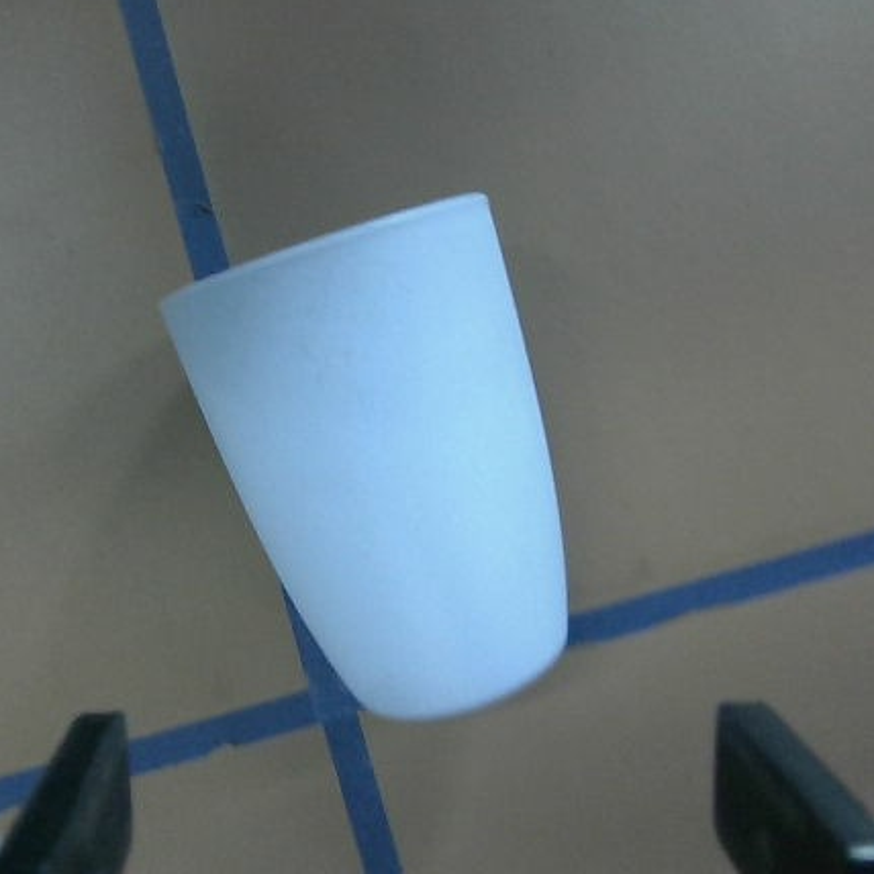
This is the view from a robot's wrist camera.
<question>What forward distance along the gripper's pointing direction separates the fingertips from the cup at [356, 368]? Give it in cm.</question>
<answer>3.9 centimetres.</answer>
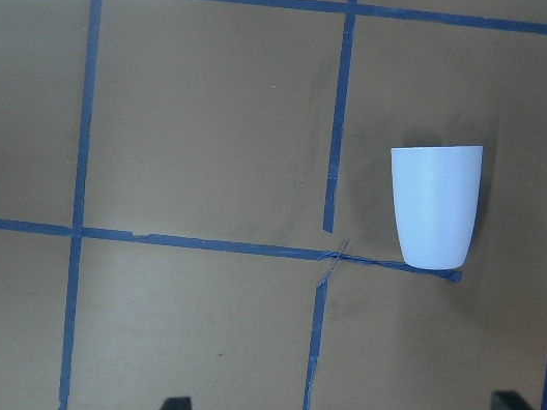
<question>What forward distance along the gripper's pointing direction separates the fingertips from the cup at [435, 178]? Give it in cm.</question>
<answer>24.8 centimetres.</answer>
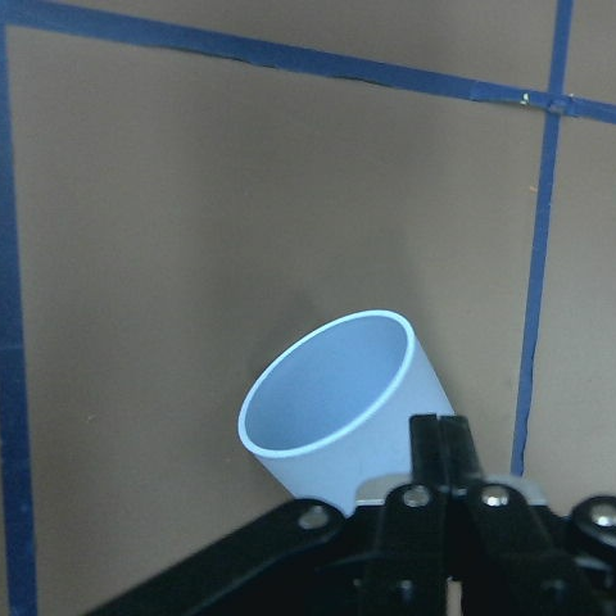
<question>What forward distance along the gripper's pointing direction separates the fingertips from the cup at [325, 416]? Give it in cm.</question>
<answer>7.4 centimetres.</answer>
